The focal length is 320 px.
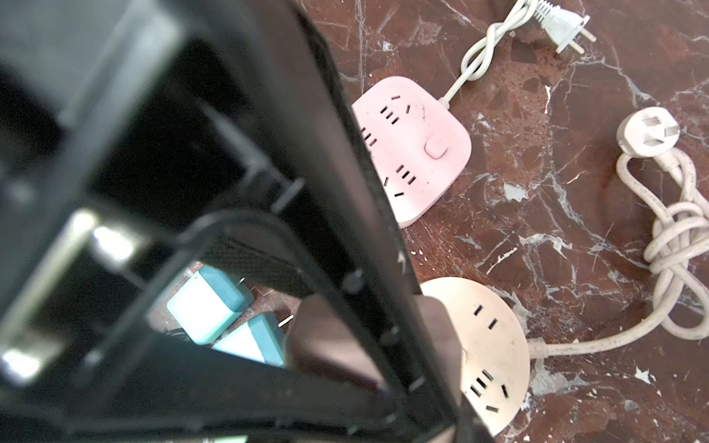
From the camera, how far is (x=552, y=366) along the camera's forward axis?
244mm

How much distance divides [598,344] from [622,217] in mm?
105

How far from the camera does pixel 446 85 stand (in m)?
0.30

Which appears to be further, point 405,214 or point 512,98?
point 512,98

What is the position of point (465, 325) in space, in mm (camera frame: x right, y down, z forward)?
(78, 68, 226)

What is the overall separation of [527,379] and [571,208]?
138mm

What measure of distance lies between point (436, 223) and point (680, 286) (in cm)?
18.1

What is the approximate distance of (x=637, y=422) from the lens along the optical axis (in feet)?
0.77

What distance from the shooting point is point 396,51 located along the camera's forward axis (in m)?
0.31

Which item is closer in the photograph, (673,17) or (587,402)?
(587,402)

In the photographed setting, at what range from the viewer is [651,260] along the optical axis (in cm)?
24.0

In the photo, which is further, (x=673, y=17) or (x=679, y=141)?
(x=673, y=17)

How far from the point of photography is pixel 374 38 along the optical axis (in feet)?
1.02

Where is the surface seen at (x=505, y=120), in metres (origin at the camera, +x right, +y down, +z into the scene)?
(0.136, -0.085, 0.287)

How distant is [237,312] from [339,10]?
0.28m

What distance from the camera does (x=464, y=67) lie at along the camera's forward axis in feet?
0.96

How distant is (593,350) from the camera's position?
228 millimetres

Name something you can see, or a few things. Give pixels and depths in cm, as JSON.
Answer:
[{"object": "pink power strip", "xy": [415, 145], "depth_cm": 25.4}]
